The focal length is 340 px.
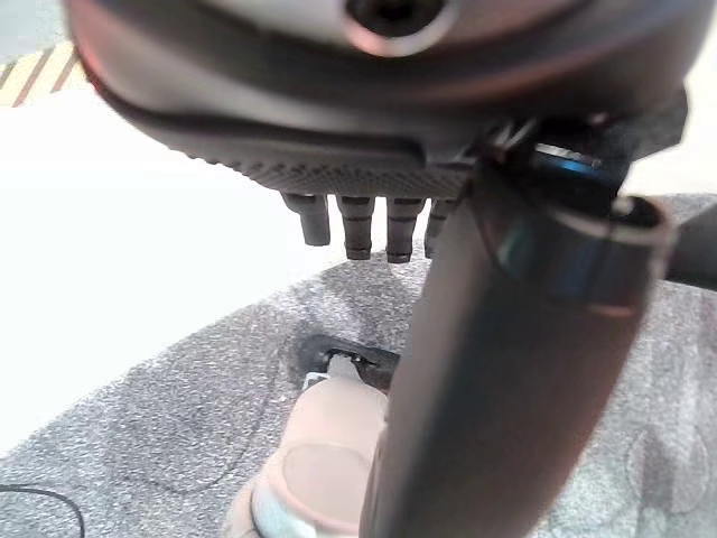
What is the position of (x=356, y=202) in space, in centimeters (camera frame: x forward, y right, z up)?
(16.6, -0.9, 3.8)

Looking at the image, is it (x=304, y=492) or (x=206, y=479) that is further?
(x=206, y=479)

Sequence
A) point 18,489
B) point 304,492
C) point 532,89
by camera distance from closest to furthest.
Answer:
1. point 532,89
2. point 304,492
3. point 18,489

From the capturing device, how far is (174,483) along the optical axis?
18.31 inches

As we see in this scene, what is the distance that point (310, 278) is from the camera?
50.5 centimetres

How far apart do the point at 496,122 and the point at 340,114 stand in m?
0.025

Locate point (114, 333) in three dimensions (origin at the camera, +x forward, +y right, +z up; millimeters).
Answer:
(481, -363, -73)

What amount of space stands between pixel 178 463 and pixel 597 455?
0.595 metres

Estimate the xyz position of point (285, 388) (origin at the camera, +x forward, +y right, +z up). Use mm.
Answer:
(487, -128, -152)

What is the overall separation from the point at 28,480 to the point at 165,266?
33.7cm

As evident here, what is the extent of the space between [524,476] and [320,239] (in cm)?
15.5

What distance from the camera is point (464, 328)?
6.4 centimetres

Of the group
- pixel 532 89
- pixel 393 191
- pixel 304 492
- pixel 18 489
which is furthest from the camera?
pixel 18 489

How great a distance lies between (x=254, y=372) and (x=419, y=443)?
1.493ft

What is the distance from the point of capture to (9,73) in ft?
1.723

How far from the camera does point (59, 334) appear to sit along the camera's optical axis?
0.476 m

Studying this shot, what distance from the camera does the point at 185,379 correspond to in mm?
480

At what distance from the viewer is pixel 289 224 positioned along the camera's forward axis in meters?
0.511

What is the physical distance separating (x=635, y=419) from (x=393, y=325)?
389 millimetres

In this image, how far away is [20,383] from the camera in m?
0.466

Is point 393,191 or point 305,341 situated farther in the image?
point 305,341

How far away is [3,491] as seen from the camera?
0.449 metres

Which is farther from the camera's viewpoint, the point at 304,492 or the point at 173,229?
the point at 173,229
